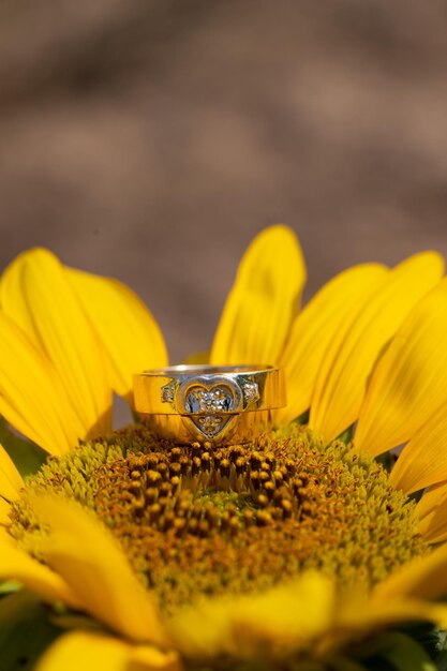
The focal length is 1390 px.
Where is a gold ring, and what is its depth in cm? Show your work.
Location: (209, 401)
Edge pixels: (135, 403), (285, 399)
Span in pixels = √((285 − 135)² + (403 − 399)²) = 150 px
Physical span ≈ 2.1 cm
Distance = focal length × physical span / span in pixels = 1390 × 2.1 / 150 = 19.5 cm
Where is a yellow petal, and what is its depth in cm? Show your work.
Location: (367, 344)
Edge pixels: (313, 428), (427, 252)
Span in pixels = √((427 − 313)² + (428 − 252)²) = 210 px
Physical span ≈ 3.1 cm
Distance = focal length × physical span / span in pixels = 1390 × 3.1 / 210 = 20.5 cm
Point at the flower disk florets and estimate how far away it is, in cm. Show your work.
Location: (233, 509)
Edge pixels: (24, 493), (413, 525)
Span in pixels = √((413 − 24)² + (525 − 493)²) = 390 px
Physical span ≈ 4.9 cm
Distance = focal length × physical span / span in pixels = 1390 × 4.9 / 390 = 17.5 cm
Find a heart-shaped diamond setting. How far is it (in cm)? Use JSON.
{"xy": [209, 404], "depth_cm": 19.5}
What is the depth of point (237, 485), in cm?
18.2
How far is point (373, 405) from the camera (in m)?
0.203
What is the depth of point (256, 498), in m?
0.178
